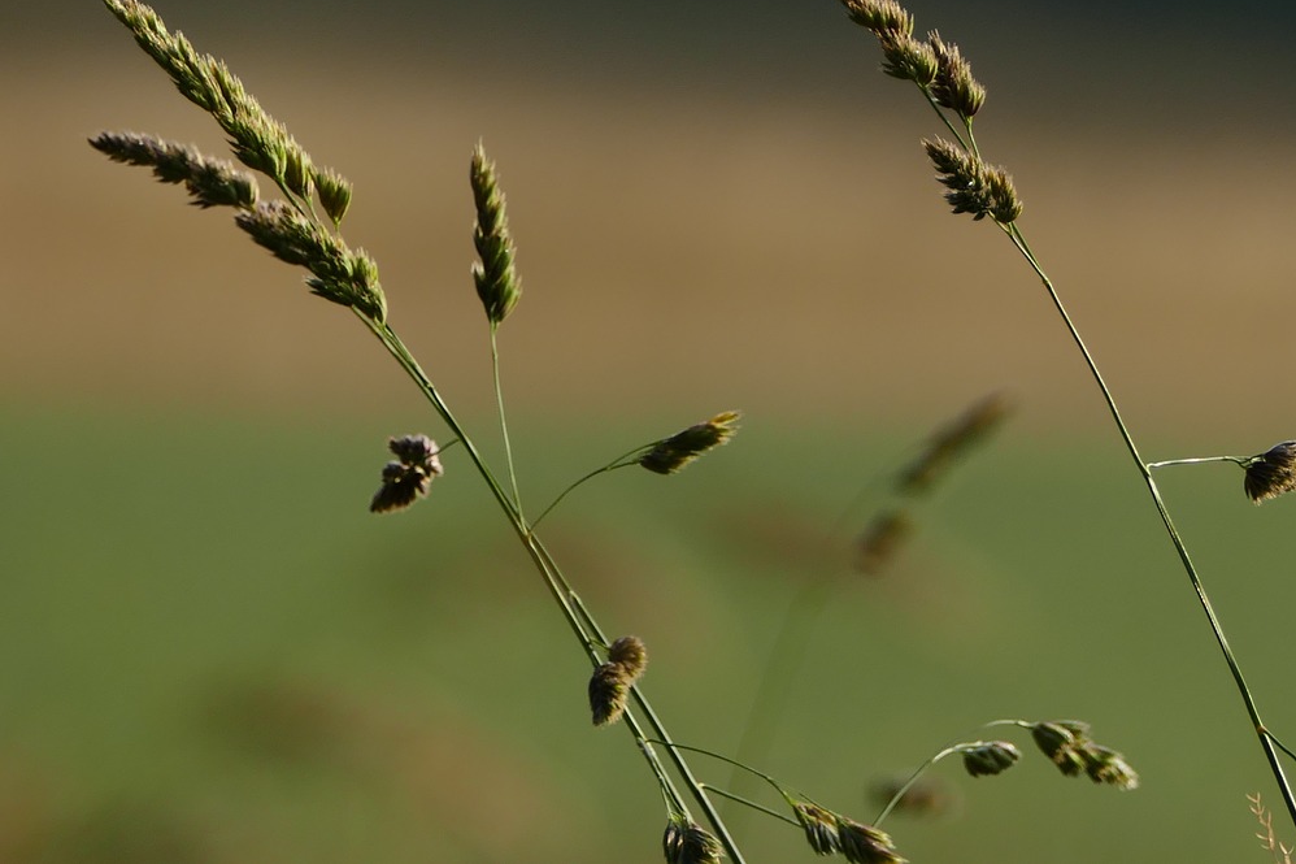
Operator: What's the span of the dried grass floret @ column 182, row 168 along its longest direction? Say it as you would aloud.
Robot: two centimetres
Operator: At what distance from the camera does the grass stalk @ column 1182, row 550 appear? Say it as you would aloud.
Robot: twenty-two centimetres
